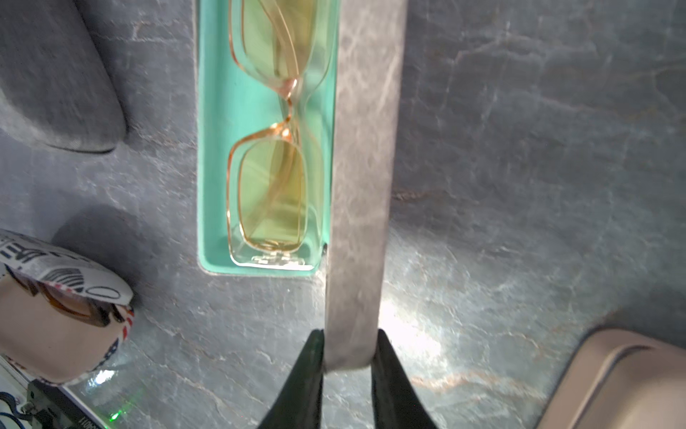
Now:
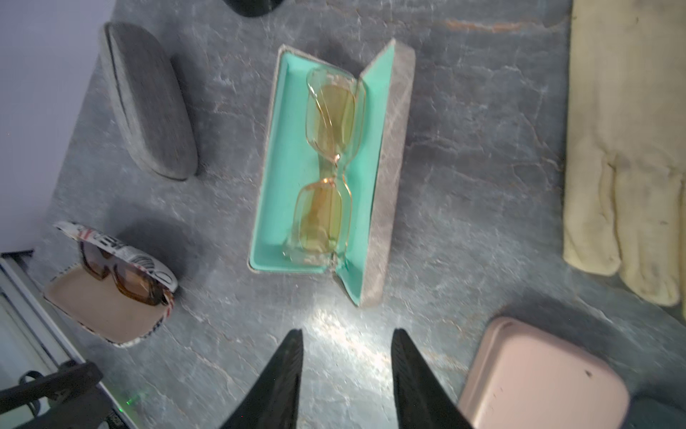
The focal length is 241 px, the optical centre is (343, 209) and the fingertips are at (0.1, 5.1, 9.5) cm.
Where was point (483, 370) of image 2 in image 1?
[585, 409]
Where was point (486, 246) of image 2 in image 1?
[589, 222]
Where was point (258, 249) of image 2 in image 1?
[211, 245]
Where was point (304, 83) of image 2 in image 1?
out of view
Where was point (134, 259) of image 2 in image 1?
[49, 276]
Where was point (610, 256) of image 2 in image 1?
out of view
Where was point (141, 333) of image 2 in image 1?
[88, 367]
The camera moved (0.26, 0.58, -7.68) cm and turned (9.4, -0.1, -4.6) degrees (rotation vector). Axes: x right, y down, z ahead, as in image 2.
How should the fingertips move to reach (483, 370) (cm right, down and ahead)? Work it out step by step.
Match in image 1: (585, 409)
Lens distortion: small
With the camera's turn undone = (585, 409) rotated by (-9.4, 0.1, 4.6) degrees = (609, 512)
Disparity in y = 512 - 370 = 142 px
Pixels from centre = 512 - 209 = 303 px
Depth = (focal length * move down - pixels from centre * move ahead) / disparity = (241 * 0.58 - 303 * (-7.68)) / 142 = (139.78 - (-2327.04)) / 142 = 2466.82 / 142 = 17.4 cm
Right of the camera: about 10.1 cm
Down from the camera: about 10.9 cm
Offset = (right, down, depth) - fingertips = (10.1, 10.9, 17.4) - (0.1, 5.1, 9.5) = (10.0, 5.8, 7.9) cm
Between the fingers? no
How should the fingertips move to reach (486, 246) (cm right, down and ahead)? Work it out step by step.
Match in image 1: (589, 222)
Lens distortion: small
With the camera's turn undone = (589, 222) rotated by (-9.4, 0.1, 4.6) degrees = (594, 283)
Disparity in x = 594 - 486 = 108 px
Pixels from centre = 594 - 343 = 251 px
Depth = (focal length * move right - pixels from centre * move ahead) / disparity = (241 * 0.26 - 251 * (-7.68)) / 108 = (62.66 - (-1927.68)) / 108 = 1990.34 / 108 = 18.4 cm
Right of the camera = (x - centre x) * depth / focal length = (486 - 343) * 18.4 / 241 = 10.9 cm
Down from the camera = (y - centre y) * depth / focal length = (246 - 209) * 18.4 / 241 = 2.8 cm
Offset = (right, down, depth) - fingertips = (10.9, 2.8, 18.4) - (0.1, 5.1, 9.5) = (10.8, -2.3, 8.9) cm
Between the fingers? no
